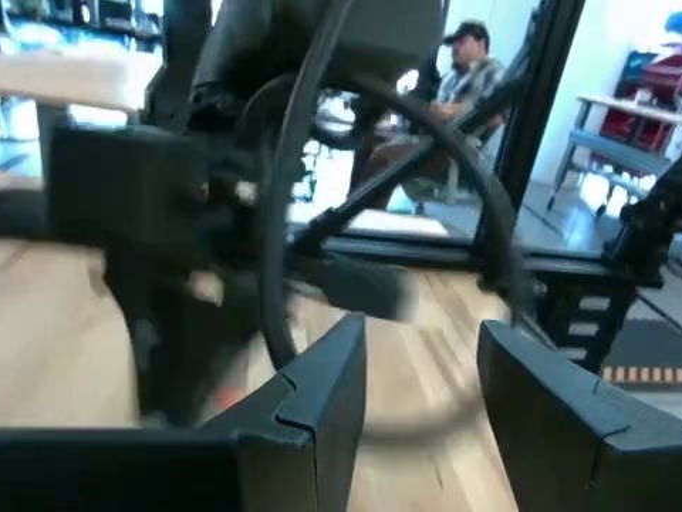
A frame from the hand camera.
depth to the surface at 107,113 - 160cm.
